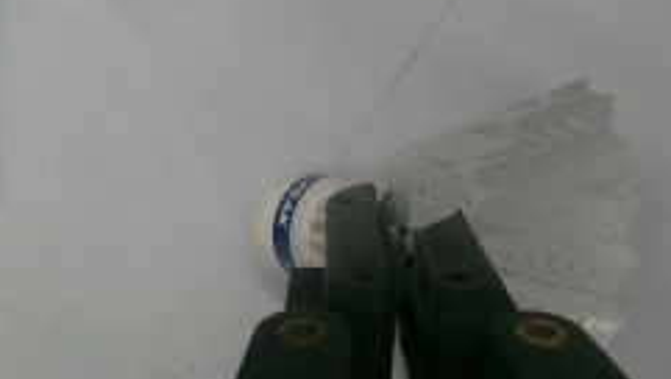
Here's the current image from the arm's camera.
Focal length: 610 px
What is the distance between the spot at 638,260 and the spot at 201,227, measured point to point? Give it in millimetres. 112 millimetres
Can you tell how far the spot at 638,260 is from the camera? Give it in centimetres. 14.3 centimetres
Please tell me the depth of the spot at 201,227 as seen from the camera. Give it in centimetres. 16.6 centimetres
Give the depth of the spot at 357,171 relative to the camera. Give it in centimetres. 16.2 centimetres
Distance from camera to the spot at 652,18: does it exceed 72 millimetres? yes
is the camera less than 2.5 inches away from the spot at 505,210 no
